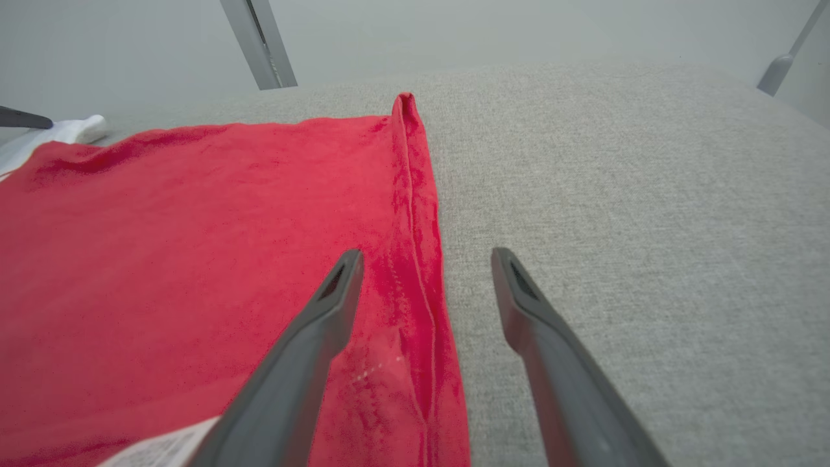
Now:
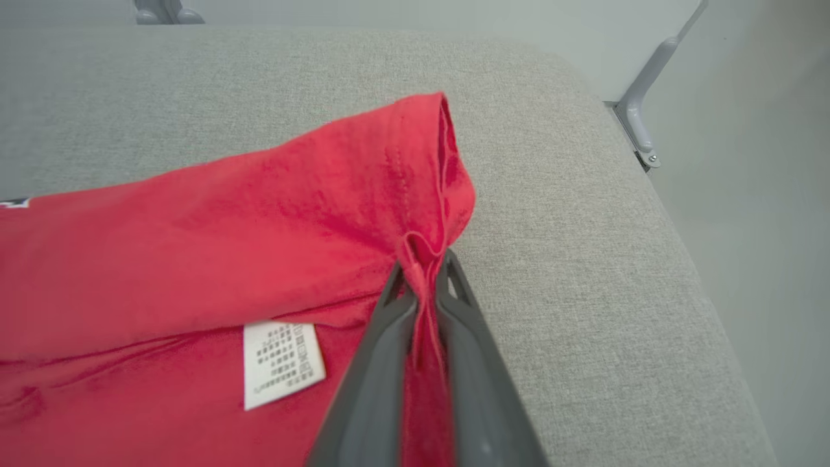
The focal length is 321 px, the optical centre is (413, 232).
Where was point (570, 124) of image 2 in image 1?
[768, 110]
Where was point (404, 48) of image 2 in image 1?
[545, 66]
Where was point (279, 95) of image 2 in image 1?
[436, 112]
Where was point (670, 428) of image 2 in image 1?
out of view
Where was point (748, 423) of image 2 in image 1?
out of view
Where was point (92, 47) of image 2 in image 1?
[250, 98]
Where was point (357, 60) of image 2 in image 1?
[501, 79]
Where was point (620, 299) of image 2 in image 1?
out of view
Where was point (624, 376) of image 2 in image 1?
out of view
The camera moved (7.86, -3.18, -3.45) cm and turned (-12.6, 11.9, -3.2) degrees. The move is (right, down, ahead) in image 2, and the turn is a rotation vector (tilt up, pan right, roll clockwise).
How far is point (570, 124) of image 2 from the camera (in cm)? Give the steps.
Same point in image 1: (768, 110)
Lens distortion: too large to triangulate
Depth by eye ≈ 27.7 cm
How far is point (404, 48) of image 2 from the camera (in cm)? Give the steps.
Same point in image 1: (545, 66)
Lens distortion: small
Without the rotation = (545, 66) rotated by (12.6, -11.9, 3.2) degrees = (497, -13)
Disparity in x = 497 − 404 = 93 px
Pixels from centre = 497 − 413 = 84 px
Depth = (focal length × move right − pixels from centre × move ahead) / disparity = (321 × 7.86 − 84 × (-3.45)) / 93 = (2523.06 − (-289.8)) / 93 = 2812.86 / 93 = 30.2 cm
